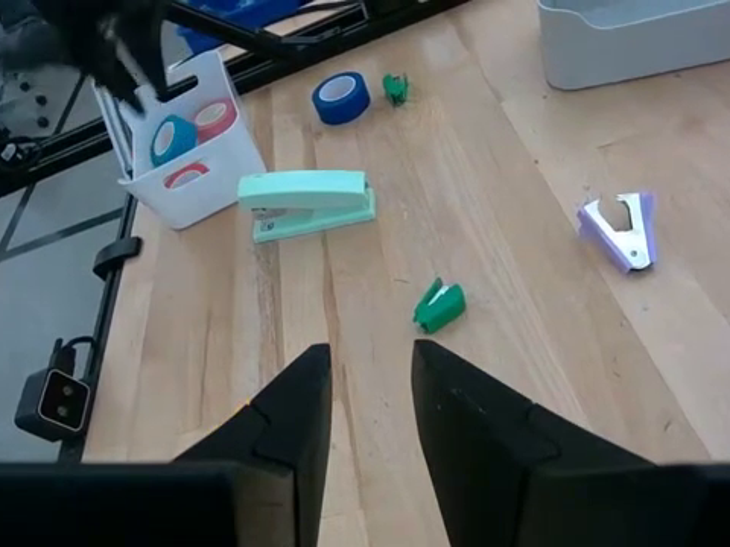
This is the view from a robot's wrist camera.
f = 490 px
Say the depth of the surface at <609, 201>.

approximately 360 mm

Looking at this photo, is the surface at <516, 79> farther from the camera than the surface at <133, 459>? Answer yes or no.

yes

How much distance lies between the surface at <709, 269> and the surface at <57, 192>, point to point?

approximately 2880 mm

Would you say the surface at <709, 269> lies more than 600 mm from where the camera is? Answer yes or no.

no

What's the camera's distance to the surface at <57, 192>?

approximately 2483 mm

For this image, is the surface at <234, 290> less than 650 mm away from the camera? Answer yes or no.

yes

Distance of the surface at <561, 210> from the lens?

approximately 387 mm

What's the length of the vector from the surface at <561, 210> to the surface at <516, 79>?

approximately 179 mm

